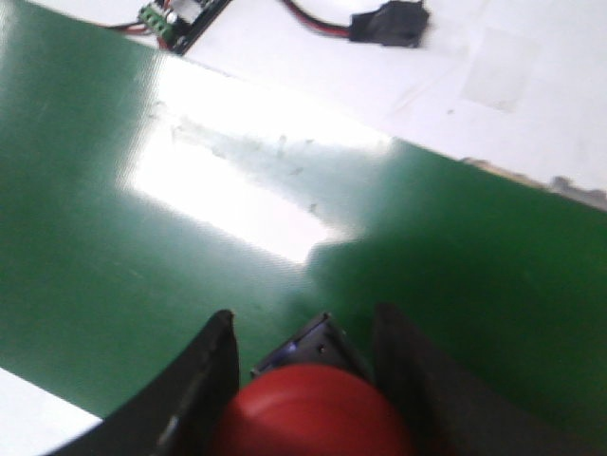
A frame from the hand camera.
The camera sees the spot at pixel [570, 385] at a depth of 171 millimetres.
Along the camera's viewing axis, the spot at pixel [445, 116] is 253 millimetres out.
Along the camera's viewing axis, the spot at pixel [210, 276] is 189 millimetres out.
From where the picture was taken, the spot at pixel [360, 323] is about 181 millimetres away.
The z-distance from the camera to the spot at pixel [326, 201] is 185 millimetres.
